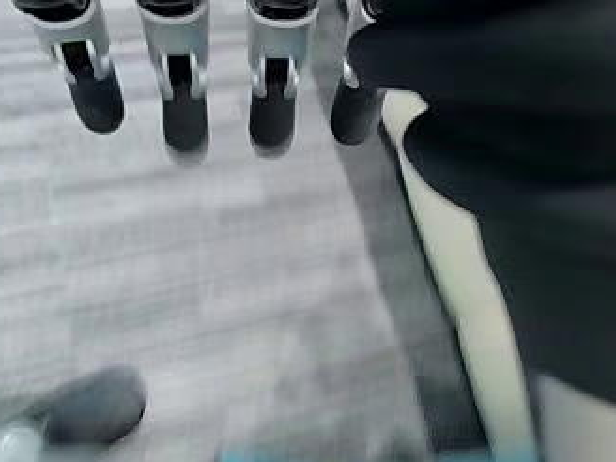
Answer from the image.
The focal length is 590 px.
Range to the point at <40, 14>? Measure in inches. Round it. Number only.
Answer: 5
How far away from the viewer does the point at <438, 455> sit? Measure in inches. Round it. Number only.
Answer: 24
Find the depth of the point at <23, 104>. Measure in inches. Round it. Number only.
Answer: 24
